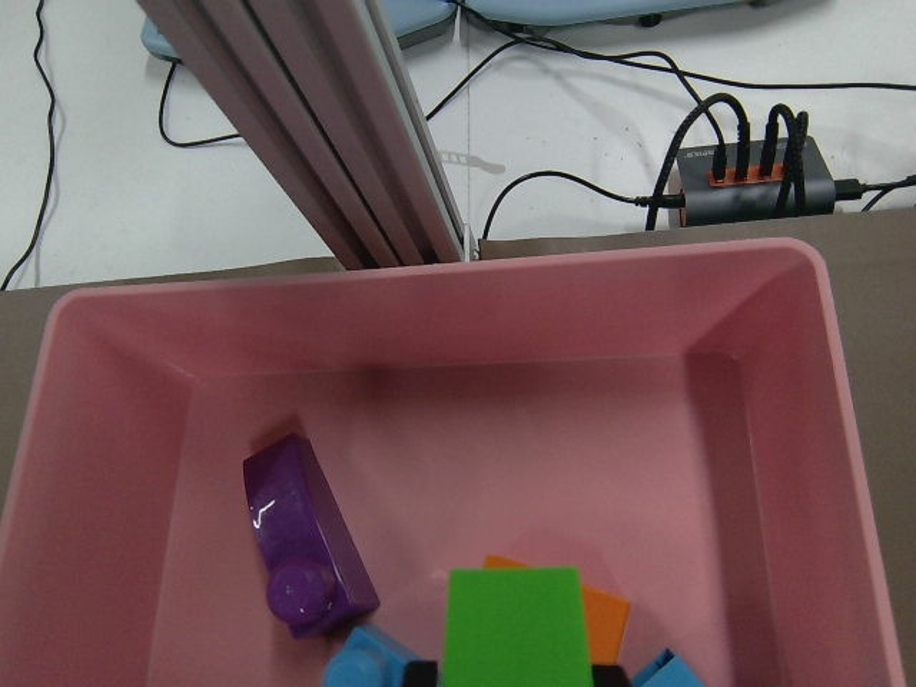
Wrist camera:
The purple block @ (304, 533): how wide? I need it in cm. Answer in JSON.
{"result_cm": 4.2}
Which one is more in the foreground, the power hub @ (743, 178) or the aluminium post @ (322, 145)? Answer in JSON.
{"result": "aluminium post"}
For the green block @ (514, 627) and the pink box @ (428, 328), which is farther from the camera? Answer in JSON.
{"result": "pink box"}
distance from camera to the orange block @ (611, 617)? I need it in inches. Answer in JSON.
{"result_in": 10.7}
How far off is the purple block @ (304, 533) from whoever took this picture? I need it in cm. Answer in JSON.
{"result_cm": 30.3}
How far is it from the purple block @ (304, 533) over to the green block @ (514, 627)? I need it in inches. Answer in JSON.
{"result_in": 6.9}
